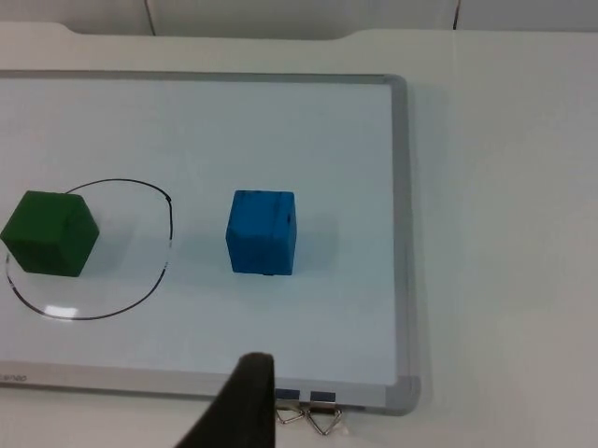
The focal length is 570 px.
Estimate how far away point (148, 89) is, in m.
0.647
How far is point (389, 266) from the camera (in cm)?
47.1
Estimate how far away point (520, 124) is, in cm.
58.5
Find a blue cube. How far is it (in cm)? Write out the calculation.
Position in the image: (263, 233)
Opposite edges: (261, 190), (261, 273)
Span in pixels = 273 − 190 = 83 px
Physical span ≈ 6.8 cm
Depth = focal length × physical span / span in pixels = 570 × 6.8 / 83 = 46.7 cm
